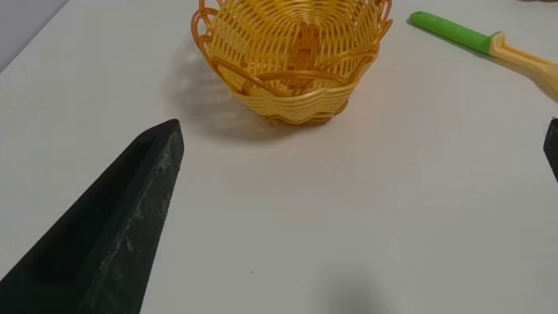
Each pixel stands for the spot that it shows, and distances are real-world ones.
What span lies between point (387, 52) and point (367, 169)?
0.403 feet

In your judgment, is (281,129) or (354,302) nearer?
(354,302)

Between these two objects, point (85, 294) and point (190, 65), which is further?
point (190, 65)

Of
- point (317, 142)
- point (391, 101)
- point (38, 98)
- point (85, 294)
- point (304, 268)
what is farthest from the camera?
point (38, 98)

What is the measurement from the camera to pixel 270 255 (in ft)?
0.74

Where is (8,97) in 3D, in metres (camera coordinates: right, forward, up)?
(-0.181, 0.349, 0.040)

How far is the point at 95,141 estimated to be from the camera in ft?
0.99

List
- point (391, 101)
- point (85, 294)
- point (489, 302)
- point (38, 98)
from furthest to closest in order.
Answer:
point (38, 98), point (391, 101), point (489, 302), point (85, 294)

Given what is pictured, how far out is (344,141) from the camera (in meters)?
0.28

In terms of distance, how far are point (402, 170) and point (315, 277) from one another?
0.256 feet

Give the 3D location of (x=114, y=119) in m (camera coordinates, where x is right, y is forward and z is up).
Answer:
(-0.101, 0.317, 0.023)

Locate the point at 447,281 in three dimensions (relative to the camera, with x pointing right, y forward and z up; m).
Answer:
(0.071, 0.204, -0.052)

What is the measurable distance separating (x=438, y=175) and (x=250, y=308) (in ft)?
0.38

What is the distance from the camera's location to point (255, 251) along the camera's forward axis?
0.745 ft

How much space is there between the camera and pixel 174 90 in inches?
13.19

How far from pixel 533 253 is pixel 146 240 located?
177 millimetres

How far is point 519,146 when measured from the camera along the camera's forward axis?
260mm

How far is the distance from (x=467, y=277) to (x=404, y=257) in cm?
2.8

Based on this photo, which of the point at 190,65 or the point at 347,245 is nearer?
the point at 347,245

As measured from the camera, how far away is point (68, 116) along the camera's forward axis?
325mm

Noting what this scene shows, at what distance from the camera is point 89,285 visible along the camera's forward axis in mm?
76

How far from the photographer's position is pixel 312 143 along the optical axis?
280mm

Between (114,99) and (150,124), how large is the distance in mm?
45
